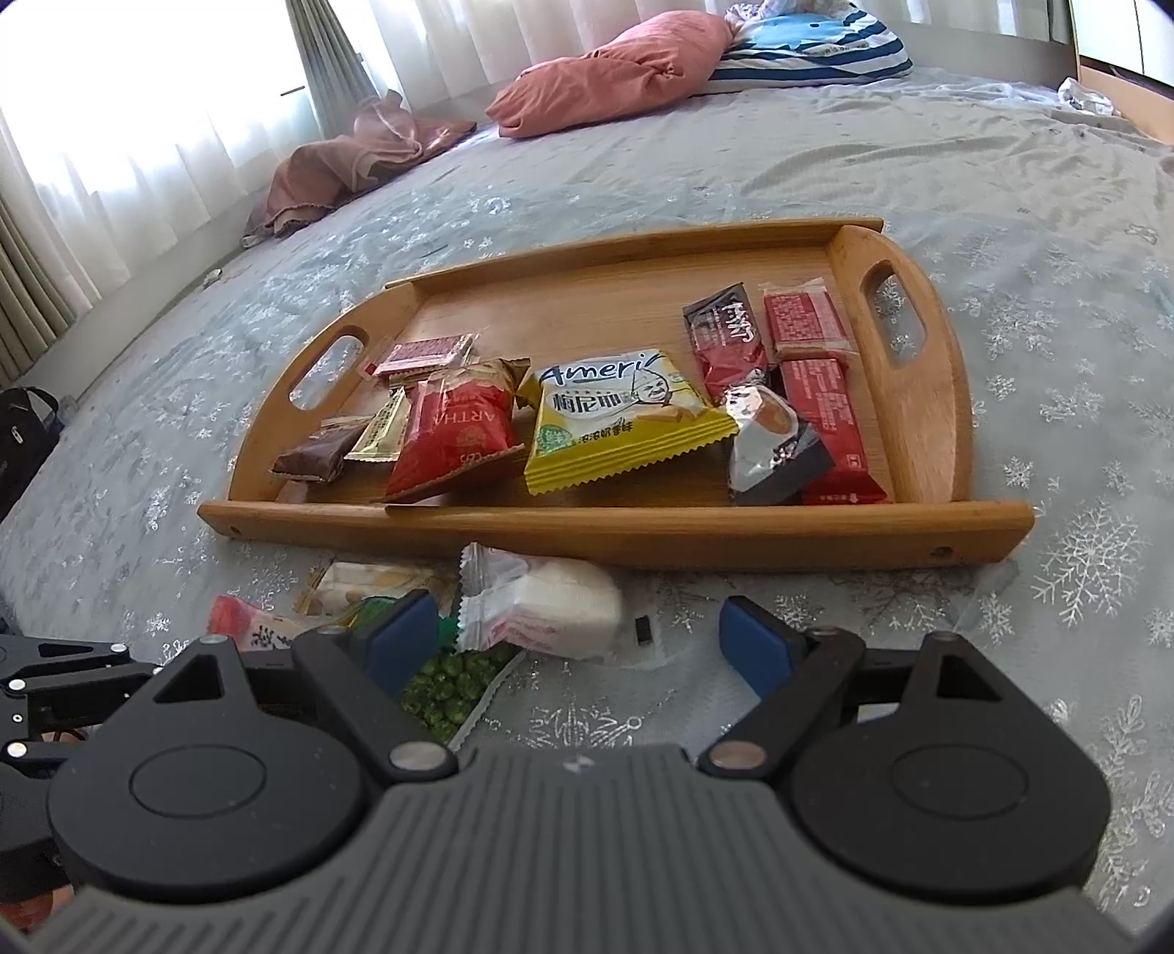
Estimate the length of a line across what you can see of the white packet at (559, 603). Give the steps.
Actual span: about 3.1 cm
Endpoints: (555, 655), (564, 558)
Apparent span = sqrt((564 - 555)^2 + (655 - 558)^2) = 97 px
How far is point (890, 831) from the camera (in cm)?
4.0
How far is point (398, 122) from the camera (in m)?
1.319
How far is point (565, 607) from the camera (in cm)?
16.0
